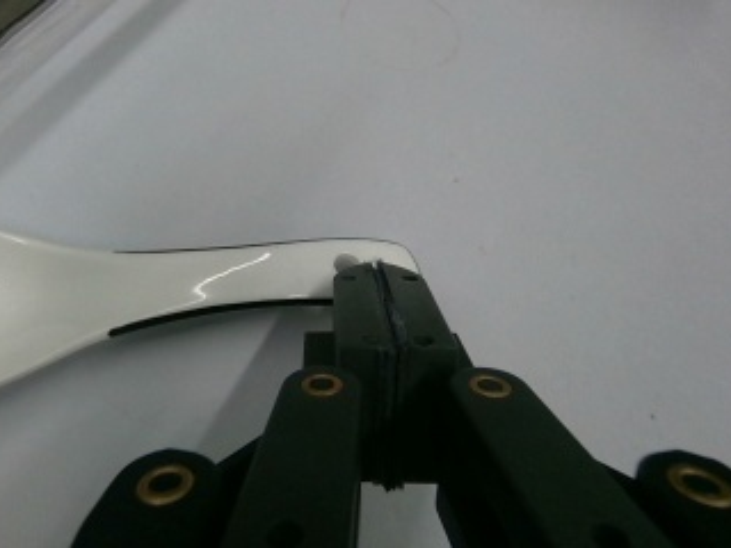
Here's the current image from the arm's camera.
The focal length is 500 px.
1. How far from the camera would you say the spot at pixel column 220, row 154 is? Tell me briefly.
13.1 centimetres from the camera.
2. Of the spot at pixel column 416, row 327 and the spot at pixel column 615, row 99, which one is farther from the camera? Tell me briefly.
the spot at pixel column 615, row 99
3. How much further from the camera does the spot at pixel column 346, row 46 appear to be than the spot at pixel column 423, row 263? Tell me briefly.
Close to 2.8 centimetres.
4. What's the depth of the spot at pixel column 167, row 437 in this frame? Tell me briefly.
Around 10.0 centimetres.
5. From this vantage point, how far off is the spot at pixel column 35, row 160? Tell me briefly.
Maybe 12.1 centimetres.
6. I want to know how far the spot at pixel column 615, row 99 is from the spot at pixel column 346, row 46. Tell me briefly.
~8.8 centimetres
